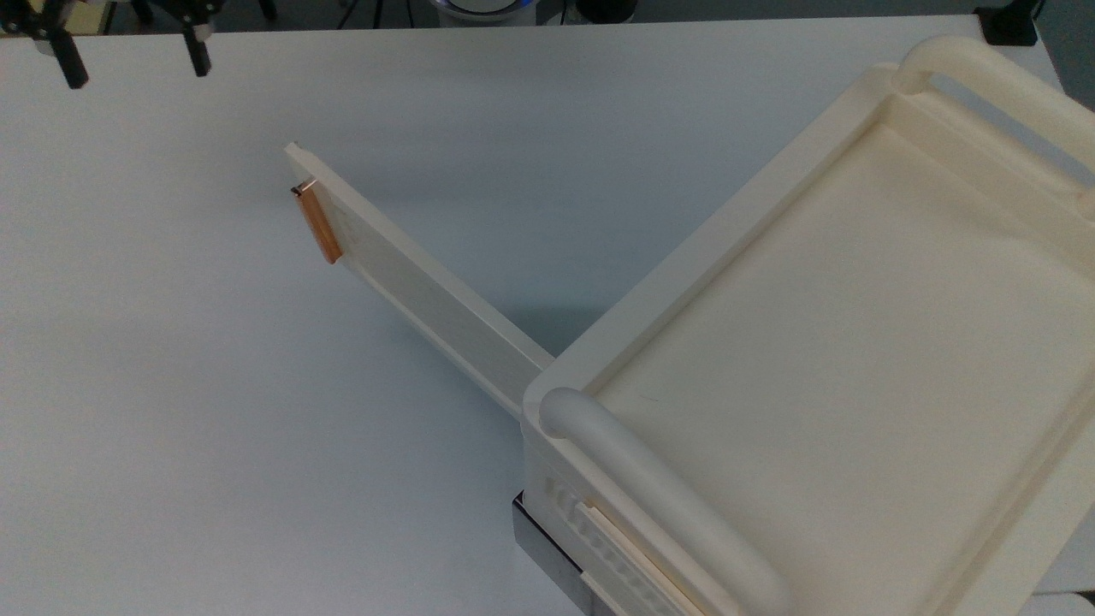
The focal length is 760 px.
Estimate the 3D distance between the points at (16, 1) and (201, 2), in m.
0.124
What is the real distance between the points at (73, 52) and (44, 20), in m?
0.030
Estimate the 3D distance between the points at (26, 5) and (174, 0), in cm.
11.0
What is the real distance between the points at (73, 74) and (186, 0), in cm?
10.0
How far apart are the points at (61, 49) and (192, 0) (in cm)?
9.9
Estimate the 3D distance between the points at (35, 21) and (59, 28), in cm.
1.5
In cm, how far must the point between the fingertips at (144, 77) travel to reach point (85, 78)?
4.3
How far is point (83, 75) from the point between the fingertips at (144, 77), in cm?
4.3
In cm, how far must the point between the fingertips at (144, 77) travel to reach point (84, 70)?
4.4
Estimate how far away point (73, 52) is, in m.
0.564
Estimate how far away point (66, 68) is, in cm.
55.8
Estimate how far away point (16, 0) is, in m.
0.543
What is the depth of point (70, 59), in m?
0.558
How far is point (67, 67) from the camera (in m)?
0.558
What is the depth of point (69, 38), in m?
0.561
